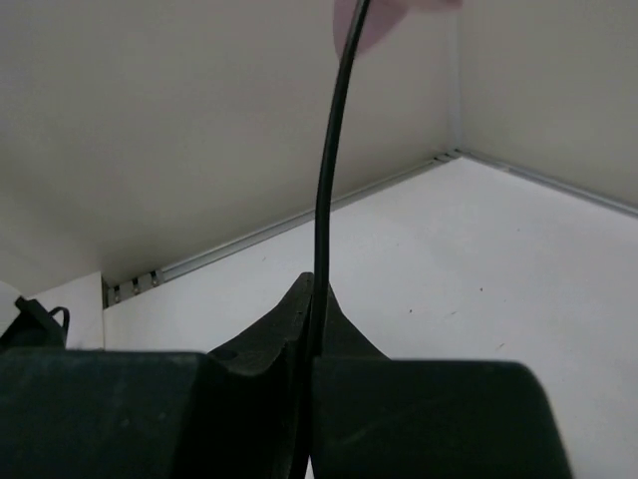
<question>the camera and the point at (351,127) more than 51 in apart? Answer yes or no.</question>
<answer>No.</answer>
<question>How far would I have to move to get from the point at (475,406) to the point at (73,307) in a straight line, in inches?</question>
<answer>26.1 in.</answer>
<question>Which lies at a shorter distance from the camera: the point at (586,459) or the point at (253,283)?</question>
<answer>The point at (586,459).</answer>
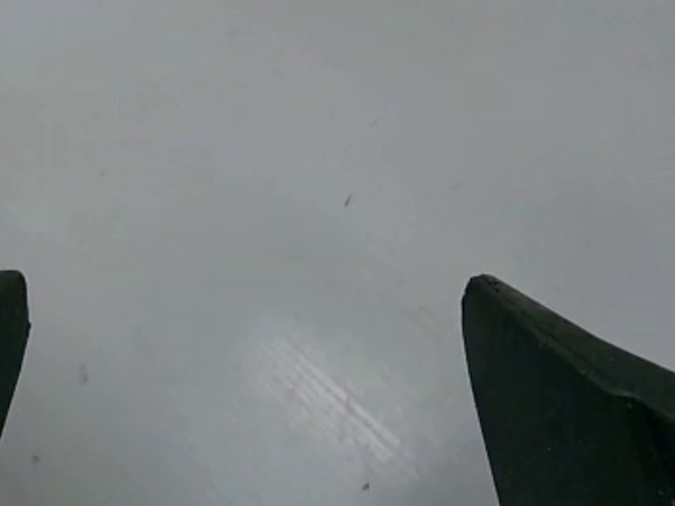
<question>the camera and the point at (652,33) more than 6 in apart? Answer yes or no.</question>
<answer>Yes.</answer>
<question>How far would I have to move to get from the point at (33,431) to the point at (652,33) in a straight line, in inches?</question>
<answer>12.9 in.</answer>
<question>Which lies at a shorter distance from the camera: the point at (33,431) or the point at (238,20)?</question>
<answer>The point at (33,431).</answer>
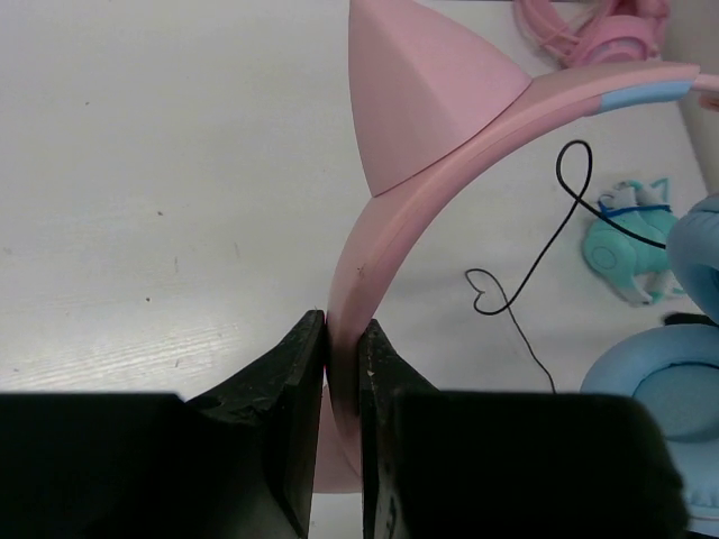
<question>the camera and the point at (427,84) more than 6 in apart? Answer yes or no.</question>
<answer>No.</answer>
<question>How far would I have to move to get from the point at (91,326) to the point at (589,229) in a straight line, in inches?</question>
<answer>23.6 in.</answer>
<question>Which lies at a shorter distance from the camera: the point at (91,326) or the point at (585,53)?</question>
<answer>The point at (91,326).</answer>
